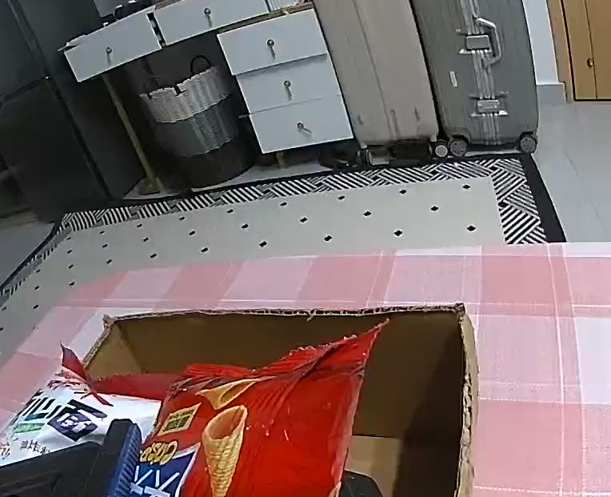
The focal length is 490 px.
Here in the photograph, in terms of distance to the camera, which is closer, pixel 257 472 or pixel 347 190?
pixel 257 472

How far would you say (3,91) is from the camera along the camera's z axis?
213.8cm

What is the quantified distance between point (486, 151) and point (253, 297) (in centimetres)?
174.3

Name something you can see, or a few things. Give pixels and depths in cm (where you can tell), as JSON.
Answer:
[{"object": "box", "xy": [433, 354], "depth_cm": 24.9}, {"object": "white bag", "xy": [65, 414]}, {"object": "red crisp bag", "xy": [249, 466], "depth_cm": 8.5}]

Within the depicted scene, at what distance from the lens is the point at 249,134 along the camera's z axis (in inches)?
93.54

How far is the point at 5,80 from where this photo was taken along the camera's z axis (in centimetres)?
209.9

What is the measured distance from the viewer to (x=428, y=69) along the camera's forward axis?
6.157ft

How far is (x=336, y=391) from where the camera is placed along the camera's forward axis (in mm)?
97

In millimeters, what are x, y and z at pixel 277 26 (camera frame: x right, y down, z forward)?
(-83, -923, 1891)

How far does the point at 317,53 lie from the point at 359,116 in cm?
32.0

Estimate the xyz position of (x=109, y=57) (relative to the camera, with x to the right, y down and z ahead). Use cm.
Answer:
(-85.0, -90.7, 201.4)

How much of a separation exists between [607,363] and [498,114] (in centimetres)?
173.7

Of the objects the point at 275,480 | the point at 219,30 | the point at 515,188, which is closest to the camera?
the point at 275,480

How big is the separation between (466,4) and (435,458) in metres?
1.814

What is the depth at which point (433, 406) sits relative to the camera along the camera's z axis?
27.0 centimetres

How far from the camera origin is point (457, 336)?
23.7cm

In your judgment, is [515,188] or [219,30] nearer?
[515,188]

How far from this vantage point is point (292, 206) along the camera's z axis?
2.009m
